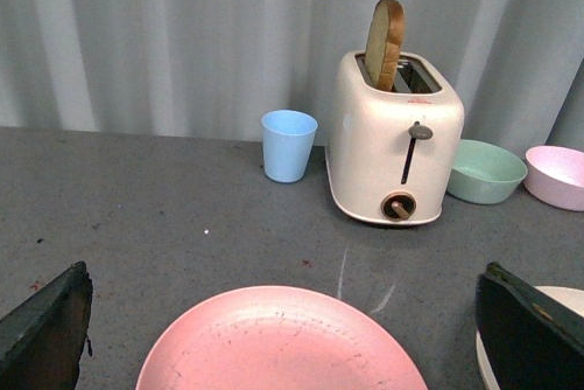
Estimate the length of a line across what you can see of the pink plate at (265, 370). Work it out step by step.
Actual size: about 22.5 cm
Opposite edges: (141, 370), (417, 370)
Size in pixels = 417 - 141 = 276 px
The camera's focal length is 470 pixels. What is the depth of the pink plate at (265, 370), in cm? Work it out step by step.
Depth = focal length * actual size / size in pixels = 470 * 22.5 / 276 = 38.3 cm
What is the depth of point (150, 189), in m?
0.645
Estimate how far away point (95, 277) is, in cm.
49.4
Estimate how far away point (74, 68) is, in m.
0.734
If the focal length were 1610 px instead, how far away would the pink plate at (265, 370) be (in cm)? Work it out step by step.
Depth = focal length * actual size / size in pixels = 1610 * 22.5 / 276 = 131.2 cm
